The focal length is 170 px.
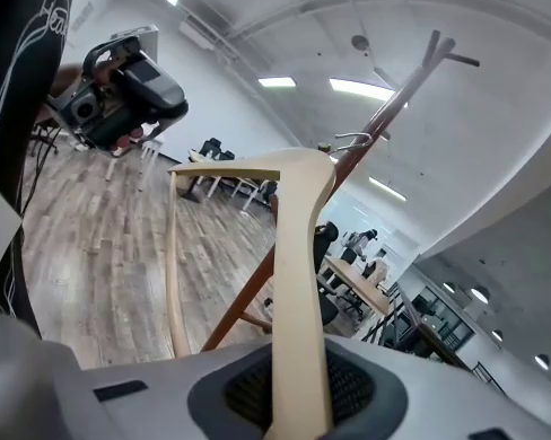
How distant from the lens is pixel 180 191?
9.887 ft

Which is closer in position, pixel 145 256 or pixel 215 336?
pixel 215 336

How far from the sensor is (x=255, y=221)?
4.279 metres

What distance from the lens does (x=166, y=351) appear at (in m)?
0.731

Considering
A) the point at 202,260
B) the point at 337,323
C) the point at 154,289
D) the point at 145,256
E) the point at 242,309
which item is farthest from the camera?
the point at 337,323

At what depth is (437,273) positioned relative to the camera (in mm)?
3734

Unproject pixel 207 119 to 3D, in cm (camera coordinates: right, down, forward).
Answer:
(-177.0, -258.7, 411.7)

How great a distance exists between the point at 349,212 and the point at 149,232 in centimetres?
524.3

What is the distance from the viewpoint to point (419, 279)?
13.025 feet

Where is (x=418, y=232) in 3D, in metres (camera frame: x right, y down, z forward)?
(3.919, 0.226, 3.743)

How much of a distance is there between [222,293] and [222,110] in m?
4.556

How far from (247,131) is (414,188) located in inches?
200.00

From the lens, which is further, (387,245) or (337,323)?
(387,245)

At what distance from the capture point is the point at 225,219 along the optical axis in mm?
3215

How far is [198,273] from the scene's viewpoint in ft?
4.991

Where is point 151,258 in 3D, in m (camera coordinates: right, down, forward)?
(-1.072, 0.293, 1.318)

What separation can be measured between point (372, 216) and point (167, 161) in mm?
6076

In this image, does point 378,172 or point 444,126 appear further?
point 378,172

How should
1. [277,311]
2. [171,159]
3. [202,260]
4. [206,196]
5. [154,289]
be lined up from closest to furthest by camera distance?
[277,311], [154,289], [202,260], [206,196], [171,159]

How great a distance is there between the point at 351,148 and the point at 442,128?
3.362 m

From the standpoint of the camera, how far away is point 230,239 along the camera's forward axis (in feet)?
8.538

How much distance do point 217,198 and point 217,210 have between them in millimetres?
842

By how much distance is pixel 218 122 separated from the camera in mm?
4316
